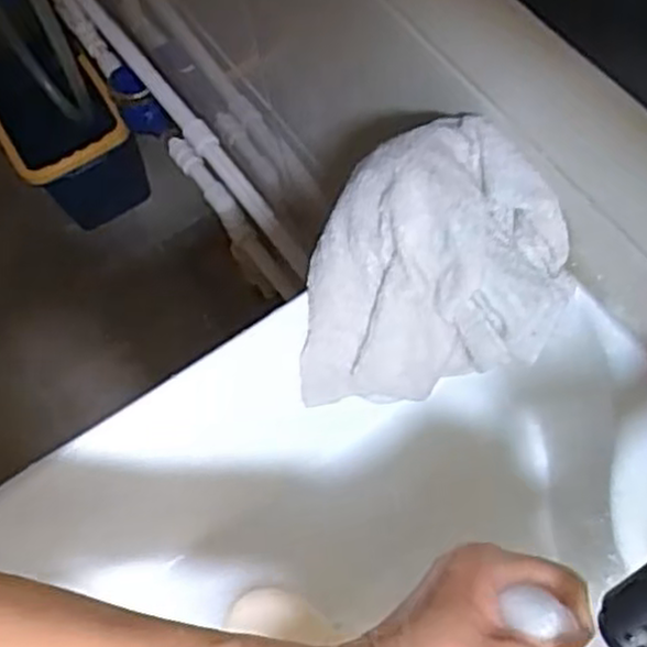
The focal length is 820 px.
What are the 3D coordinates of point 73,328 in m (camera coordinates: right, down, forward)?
(-0.514, 0.011, 1.730)

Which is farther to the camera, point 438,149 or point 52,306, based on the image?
point 52,306

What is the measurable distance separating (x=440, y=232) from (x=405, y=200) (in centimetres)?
2.6

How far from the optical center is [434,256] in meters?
0.457

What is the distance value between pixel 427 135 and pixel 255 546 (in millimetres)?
277

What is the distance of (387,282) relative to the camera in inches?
18.13

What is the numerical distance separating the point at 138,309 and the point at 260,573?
1.240m

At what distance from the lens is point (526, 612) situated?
322mm

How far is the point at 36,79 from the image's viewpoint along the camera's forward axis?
1.485m

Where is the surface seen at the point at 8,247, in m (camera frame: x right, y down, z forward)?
(-0.636, -0.154, 1.714)

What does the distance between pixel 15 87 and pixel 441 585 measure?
139.7cm

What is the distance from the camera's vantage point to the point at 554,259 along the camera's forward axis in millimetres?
450

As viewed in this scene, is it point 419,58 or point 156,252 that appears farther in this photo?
point 156,252

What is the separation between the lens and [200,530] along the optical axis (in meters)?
0.516

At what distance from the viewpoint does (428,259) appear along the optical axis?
458mm

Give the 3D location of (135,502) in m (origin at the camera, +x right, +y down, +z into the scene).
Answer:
(-0.109, 0.104, 0.482)

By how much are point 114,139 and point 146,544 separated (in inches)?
40.78

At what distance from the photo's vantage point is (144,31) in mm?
1436

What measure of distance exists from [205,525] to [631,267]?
298 mm

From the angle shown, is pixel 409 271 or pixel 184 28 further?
pixel 184 28

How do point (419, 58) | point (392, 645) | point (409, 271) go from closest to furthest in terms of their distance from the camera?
point (392, 645) → point (409, 271) → point (419, 58)

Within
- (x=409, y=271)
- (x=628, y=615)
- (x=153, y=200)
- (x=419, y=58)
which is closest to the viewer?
(x=628, y=615)

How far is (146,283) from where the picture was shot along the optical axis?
66.02 inches
